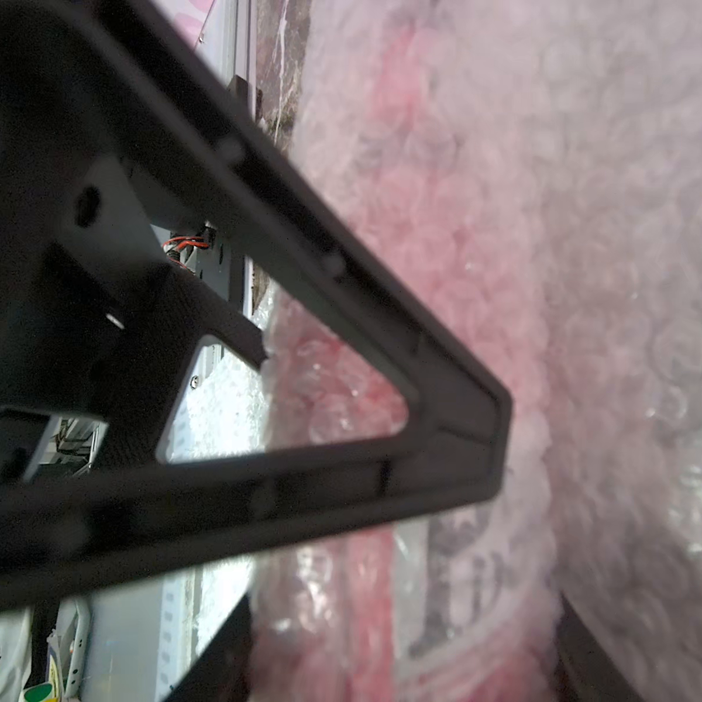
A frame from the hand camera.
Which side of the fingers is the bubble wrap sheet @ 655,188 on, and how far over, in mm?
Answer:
right: 58 millimeters
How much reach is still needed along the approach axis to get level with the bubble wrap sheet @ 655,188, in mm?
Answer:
approximately 34 millimeters
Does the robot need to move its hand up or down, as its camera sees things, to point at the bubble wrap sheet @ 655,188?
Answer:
up
